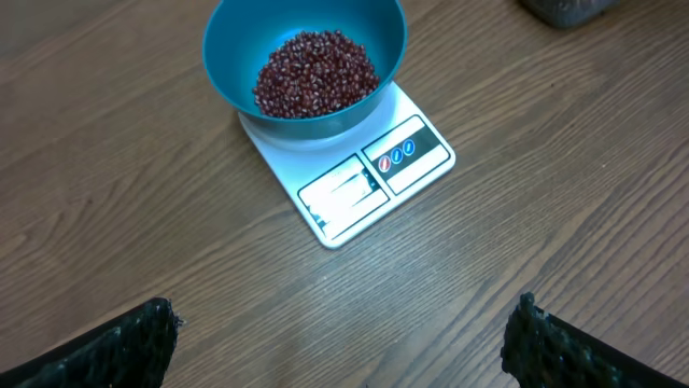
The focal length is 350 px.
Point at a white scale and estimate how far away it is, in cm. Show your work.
Pixel: (350, 174)
Endpoints: (283, 185), (409, 98)
Size in pixels = √((409 - 283)² + (185 - 98)²) = 153 px
Physical size ≈ 15.0 cm
Distance = focal length × physical size / size in pixels = 350 × 15.0 / 153 = 34.3 cm
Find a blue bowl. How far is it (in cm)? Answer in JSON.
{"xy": [252, 25], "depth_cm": 32.9}
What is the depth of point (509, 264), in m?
0.308
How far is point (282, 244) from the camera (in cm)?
32.8
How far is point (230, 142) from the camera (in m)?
0.370
